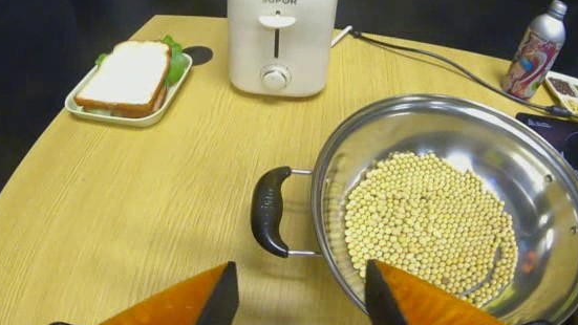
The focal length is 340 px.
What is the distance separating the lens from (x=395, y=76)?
43.8cm

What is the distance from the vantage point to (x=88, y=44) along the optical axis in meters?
0.556

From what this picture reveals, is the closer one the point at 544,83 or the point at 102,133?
the point at 102,133

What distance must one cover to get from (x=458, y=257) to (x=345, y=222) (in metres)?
0.106

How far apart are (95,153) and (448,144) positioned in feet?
1.180

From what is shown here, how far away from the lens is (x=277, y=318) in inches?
8.84

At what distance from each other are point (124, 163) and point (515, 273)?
385mm

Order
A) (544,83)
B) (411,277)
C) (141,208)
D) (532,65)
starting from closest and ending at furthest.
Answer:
(411,277) → (141,208) → (532,65) → (544,83)

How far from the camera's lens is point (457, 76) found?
17.86 inches

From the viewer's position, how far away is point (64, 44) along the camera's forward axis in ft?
1.661

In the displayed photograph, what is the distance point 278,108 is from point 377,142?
133 mm

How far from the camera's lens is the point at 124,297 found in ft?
0.728

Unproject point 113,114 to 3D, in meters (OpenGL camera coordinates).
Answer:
(-0.194, 0.055, -0.331)

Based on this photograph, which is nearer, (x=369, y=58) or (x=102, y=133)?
(x=102, y=133)

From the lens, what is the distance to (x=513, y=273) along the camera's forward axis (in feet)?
0.762

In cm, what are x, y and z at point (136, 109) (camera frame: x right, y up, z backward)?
(-16.1, 6.0, -32.3)

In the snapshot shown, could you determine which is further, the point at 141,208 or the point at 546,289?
the point at 141,208

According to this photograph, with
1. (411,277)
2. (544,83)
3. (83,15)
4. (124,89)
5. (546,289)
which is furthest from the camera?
(83,15)

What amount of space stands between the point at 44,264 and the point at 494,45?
85.9cm

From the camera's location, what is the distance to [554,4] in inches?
11.98

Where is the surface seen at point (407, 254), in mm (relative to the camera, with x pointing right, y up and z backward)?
(95, -87, -253)

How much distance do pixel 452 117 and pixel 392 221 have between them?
12.7 centimetres

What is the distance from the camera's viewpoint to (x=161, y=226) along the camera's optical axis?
0.268 meters
